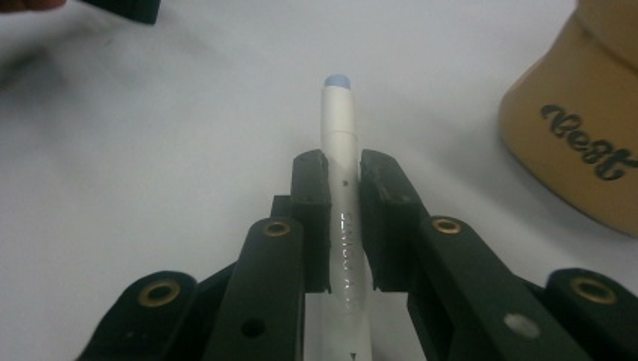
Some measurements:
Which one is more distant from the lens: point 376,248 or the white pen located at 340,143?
white pen located at 340,143
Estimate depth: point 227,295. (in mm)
54
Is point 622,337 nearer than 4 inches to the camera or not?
Yes
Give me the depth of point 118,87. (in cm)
20
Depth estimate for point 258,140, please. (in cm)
16
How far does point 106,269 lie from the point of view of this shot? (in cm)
13
